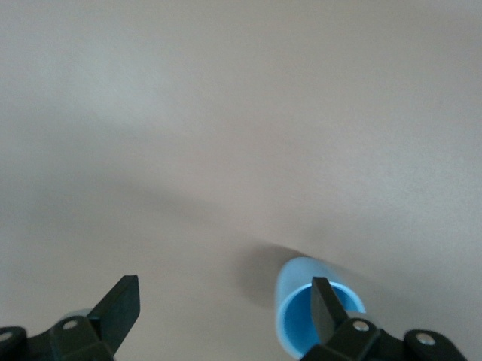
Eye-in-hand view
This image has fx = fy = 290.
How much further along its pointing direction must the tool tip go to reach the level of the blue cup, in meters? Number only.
0.102
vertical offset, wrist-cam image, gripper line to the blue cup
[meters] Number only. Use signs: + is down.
+0.090
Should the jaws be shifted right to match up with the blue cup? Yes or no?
Yes.
